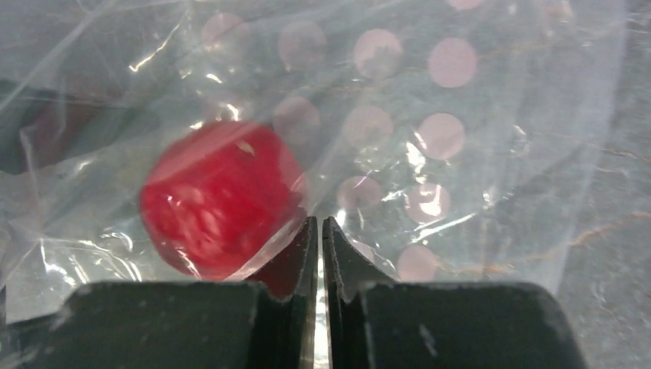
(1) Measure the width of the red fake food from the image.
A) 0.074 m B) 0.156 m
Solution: A)
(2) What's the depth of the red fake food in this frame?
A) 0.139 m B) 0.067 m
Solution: A)
